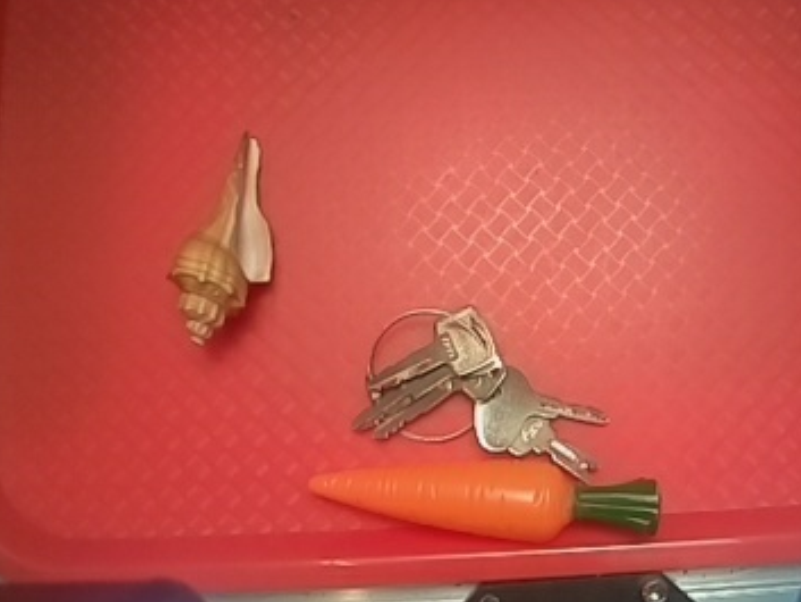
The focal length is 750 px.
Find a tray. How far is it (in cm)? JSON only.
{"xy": [606, 82], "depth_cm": 29.8}
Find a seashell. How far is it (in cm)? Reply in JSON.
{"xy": [223, 257], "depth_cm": 26.7}
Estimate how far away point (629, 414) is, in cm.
28.5
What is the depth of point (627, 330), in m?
0.288
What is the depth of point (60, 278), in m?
0.293
